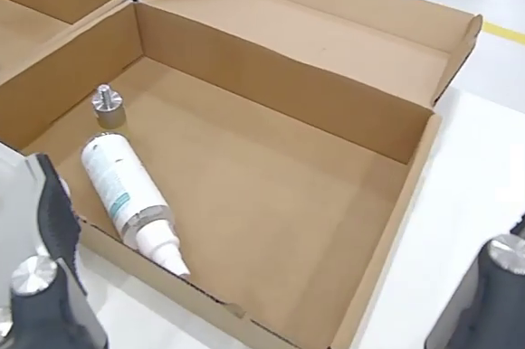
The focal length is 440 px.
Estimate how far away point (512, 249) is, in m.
0.08
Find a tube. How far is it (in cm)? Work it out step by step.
Pixel: (126, 200)
Edges: (112, 224), (161, 196)
Span in the image = √((161 − 112)² + (224 − 196)²) = 56 px
Physical span ≈ 3.9 cm
Distance = focal length × physical span / span in the image = 440 × 3.9 / 56 = 30.6 cm
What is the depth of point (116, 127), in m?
0.40
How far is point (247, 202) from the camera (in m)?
0.36
